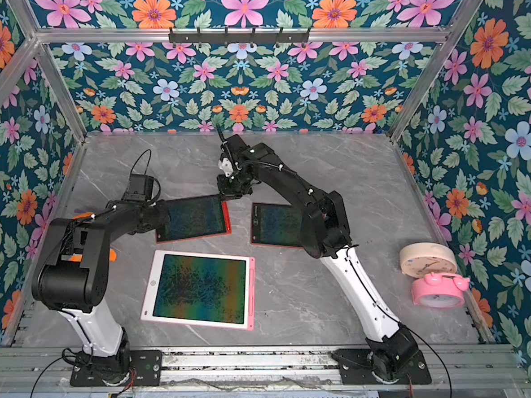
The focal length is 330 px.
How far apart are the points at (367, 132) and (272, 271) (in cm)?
70.0
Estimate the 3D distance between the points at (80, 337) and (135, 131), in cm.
80.3
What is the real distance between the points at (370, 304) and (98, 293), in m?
0.530
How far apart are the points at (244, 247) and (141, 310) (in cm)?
32.1
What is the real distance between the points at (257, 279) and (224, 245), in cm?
13.4
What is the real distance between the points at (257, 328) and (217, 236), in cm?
26.8
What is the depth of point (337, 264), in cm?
68.2
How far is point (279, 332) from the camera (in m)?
0.805
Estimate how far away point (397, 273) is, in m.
0.897
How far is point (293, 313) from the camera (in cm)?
83.6
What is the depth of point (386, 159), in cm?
116.6
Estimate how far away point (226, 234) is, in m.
0.969
